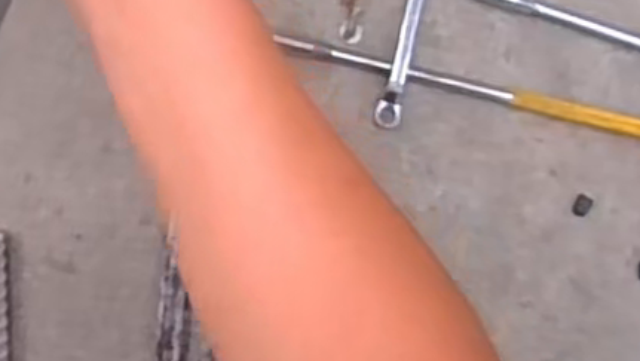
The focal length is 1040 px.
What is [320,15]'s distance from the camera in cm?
62.7

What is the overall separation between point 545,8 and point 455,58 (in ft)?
0.209

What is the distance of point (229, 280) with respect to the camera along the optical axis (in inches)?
13.67

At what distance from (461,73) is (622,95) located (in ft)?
0.356

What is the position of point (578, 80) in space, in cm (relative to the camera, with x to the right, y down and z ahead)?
(16.3, -6.3, 64.6)

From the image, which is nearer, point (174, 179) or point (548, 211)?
point (174, 179)

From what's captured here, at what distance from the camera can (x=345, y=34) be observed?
24.71 inches

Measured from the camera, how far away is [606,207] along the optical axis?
25.89 inches

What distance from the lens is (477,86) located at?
624 millimetres

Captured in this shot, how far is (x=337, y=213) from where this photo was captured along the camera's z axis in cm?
34.0

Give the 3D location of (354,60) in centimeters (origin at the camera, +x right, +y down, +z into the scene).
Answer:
(2.1, -7.2, 62.3)

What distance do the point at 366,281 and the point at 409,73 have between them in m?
0.301

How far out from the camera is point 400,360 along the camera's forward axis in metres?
0.330

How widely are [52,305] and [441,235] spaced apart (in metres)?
0.237

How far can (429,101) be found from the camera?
0.637 m

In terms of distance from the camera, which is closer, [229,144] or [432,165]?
[229,144]

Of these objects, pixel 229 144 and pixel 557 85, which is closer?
pixel 229 144

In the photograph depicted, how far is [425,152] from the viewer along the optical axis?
638mm

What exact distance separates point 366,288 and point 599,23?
0.377m

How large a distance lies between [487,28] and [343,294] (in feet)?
1.146

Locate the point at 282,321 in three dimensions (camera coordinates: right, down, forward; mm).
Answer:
(-12, 46, 341)
